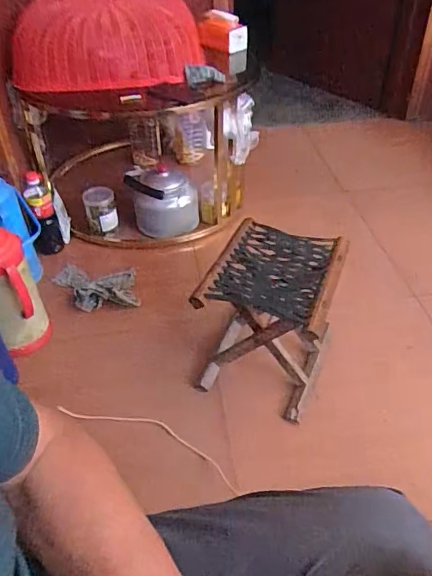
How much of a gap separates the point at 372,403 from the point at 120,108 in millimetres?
987

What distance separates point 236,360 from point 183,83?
77.3 cm

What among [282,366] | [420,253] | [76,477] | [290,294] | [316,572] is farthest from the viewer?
[420,253]

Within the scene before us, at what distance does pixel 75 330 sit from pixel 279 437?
1.939 feet

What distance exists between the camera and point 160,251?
1538 millimetres

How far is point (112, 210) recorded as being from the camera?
1495 mm

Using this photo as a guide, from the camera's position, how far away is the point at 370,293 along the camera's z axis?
55.22 inches

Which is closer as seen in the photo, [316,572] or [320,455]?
[316,572]

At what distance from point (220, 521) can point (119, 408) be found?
26.22 inches

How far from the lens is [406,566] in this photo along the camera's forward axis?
0.425m

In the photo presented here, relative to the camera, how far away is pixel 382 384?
1150mm

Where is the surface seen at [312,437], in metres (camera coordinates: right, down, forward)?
(0.210, 0.325, 1.068)

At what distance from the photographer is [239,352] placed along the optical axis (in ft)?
3.769

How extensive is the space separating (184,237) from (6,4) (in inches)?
36.13

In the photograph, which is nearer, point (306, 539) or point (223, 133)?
point (306, 539)

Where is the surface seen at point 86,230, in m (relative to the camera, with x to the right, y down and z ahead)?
(-0.412, -0.181, 1.544)

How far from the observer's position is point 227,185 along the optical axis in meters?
1.612

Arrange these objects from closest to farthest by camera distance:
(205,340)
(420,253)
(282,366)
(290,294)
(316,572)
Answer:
(316,572) < (290,294) < (282,366) < (205,340) < (420,253)

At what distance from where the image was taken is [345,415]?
3.628 ft

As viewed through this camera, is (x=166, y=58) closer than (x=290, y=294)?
No

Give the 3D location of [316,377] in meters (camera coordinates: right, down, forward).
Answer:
(0.237, 0.212, 1.153)

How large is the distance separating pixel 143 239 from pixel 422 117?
1.641 metres

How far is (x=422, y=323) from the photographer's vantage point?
4.310ft
